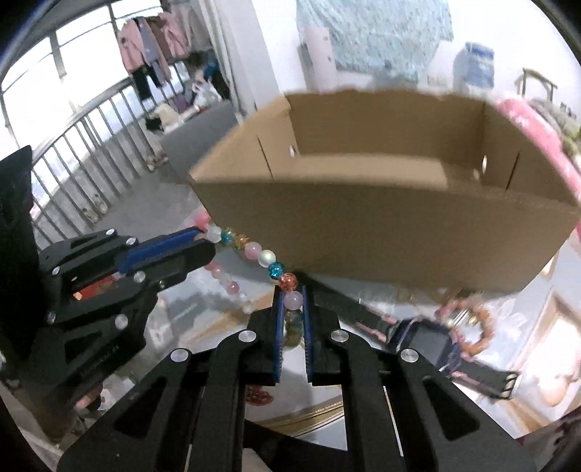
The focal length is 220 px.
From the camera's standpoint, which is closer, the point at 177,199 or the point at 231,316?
the point at 231,316

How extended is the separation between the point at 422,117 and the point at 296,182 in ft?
0.76

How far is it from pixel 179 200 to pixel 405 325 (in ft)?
4.36

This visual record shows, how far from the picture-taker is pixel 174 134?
1126mm

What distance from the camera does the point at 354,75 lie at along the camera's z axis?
143.1 centimetres

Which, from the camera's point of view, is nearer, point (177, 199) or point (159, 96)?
point (177, 199)

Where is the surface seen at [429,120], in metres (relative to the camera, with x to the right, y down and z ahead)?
(0.163, -0.146, 0.210)

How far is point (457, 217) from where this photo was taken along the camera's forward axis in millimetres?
81

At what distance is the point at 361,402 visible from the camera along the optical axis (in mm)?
45

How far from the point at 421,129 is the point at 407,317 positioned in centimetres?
22.5

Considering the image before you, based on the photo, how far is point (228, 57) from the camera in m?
1.24

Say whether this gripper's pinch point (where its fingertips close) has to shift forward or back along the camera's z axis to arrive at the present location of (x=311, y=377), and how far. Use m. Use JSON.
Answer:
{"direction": "back", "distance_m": 0.066}

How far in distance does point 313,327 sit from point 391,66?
6.385 ft

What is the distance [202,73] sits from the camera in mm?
1358

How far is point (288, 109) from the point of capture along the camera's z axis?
0.837ft

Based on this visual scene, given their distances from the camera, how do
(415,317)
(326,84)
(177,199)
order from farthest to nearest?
(326,84)
(177,199)
(415,317)

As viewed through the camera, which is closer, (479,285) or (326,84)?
(479,285)

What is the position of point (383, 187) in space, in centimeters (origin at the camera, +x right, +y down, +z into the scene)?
(3.4, -2.0, 8.2)

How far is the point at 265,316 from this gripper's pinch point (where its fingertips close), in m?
0.04

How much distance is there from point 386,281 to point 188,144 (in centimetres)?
146.0

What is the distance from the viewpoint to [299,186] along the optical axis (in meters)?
0.10

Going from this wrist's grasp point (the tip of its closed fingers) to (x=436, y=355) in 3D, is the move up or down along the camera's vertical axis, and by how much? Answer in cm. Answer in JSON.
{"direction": "down", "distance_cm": 4.0}

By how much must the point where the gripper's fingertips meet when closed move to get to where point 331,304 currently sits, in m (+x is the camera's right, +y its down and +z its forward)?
(0.024, 0.010, 0.025)

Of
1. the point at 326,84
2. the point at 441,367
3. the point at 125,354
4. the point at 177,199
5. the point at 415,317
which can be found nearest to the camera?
the point at 125,354

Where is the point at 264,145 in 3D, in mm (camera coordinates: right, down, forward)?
(-36, -107, 235)

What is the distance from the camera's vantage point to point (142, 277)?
0.09 m

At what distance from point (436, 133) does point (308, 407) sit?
313 mm
